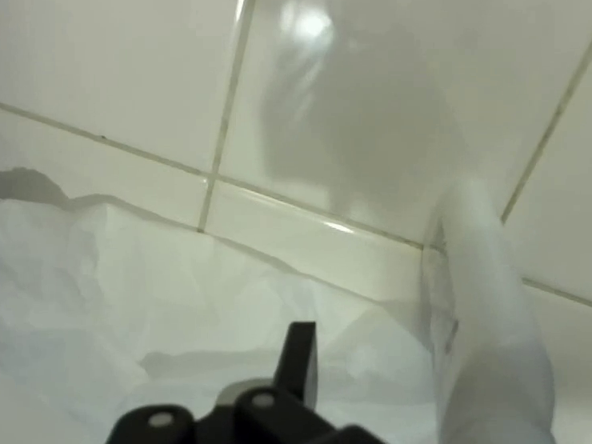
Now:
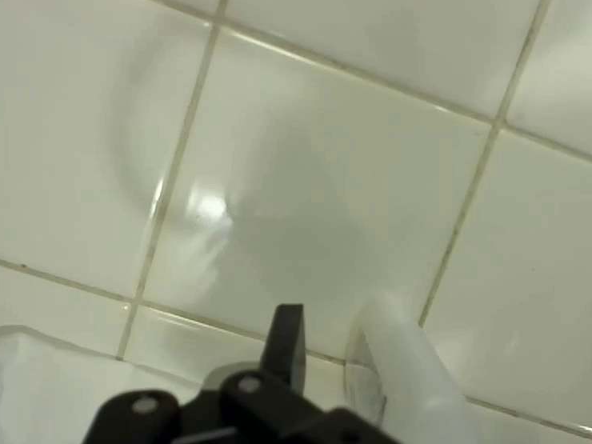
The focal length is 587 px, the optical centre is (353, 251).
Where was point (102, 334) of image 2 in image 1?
[183, 206]
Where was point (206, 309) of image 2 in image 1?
[283, 186]
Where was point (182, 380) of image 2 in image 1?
[260, 254]
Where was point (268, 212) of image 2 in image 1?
[345, 86]
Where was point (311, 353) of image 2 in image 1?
[389, 235]
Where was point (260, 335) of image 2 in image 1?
[337, 215]
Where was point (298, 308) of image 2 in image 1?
on the gripper
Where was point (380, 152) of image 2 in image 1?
[477, 15]
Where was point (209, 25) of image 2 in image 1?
out of view
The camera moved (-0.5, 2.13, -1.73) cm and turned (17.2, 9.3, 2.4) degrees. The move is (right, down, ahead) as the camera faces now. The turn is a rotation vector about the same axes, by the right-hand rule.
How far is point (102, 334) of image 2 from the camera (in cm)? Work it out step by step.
Match in image 1: (183, 206)
Lens distortion: small
Corrected for the turn = (183, 206) rotated by (-17.2, -9.3, -2.4) degrees = (69, 398)
Disparity in y = 398 - 334 = 64 px
Pixels from centre = 398 - 251 = 147 px
Depth = (focal length * move down - pixels from centre * move ahead) / disparity = (587 * 2.13 - 147 * (-1.73)) / 64 = (1250.31 - (-254.31)) / 64 = 1504.62 / 64 = 23.5 cm
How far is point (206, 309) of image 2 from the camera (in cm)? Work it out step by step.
Match in image 1: (283, 186)
Lens distortion: small
Corrected for the turn = (283, 186) rotated by (-17.2, -9.3, -2.4) degrees = (182, 370)
Disparity in y = 370 - 309 = 61 px
Pixels from centre = 370 - 251 = 119 px
Depth = (focal length * move down - pixels from centre * move ahead) / disparity = (587 * 2.13 - 119 * (-1.73)) / 61 = (1250.31 - (-205.87)) / 61 = 1456.18 / 61 = 23.9 cm
